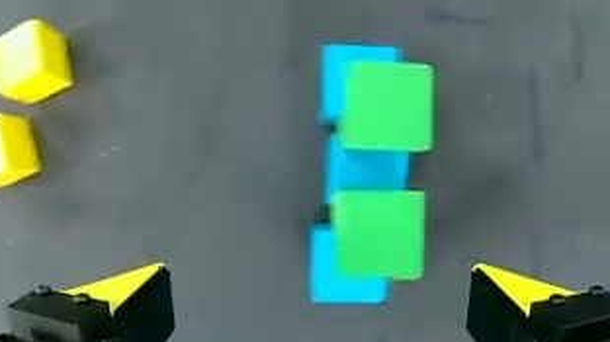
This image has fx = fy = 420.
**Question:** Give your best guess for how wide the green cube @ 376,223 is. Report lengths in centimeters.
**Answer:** 3.0

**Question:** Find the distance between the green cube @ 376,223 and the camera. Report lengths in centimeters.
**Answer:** 13.5

